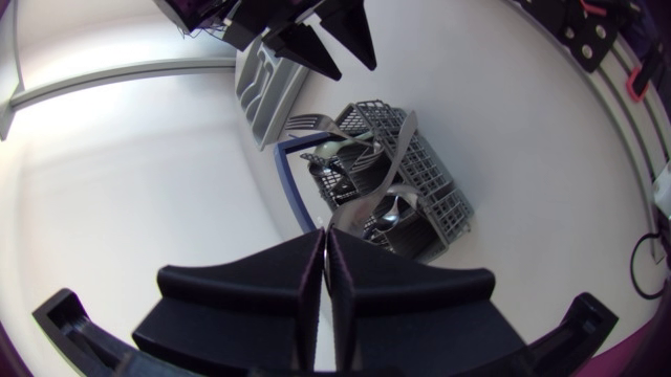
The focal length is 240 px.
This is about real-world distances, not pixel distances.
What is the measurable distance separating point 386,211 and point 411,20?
30.4cm

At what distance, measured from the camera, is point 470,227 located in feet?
0.970

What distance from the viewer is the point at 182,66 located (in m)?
0.780

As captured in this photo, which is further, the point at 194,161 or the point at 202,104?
the point at 202,104

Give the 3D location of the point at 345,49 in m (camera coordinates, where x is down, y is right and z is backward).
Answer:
(-0.245, 0.040, -0.436)

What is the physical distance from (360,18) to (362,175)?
0.204m

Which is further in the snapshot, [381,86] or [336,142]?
[381,86]

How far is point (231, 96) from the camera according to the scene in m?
1.138

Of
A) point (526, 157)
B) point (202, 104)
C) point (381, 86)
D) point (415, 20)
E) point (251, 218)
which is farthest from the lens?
point (202, 104)

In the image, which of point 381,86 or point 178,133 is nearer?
point 381,86

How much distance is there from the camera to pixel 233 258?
712 mm

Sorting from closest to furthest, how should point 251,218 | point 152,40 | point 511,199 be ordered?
point 511,199 < point 251,218 < point 152,40

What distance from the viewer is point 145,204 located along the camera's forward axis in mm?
654

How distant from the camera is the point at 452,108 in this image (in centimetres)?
30.2

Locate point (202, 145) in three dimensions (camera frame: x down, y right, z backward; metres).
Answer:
(-0.109, -0.517, -0.904)

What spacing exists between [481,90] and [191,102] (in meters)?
1.167

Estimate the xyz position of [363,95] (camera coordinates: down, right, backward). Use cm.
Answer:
(-14.2, 7.1, -42.9)

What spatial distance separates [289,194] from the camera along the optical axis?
0.259 m

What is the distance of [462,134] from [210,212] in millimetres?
791

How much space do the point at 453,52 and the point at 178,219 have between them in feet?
2.864

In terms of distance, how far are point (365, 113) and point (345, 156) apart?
6.8 cm

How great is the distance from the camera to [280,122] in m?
0.633

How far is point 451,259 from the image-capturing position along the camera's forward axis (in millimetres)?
340
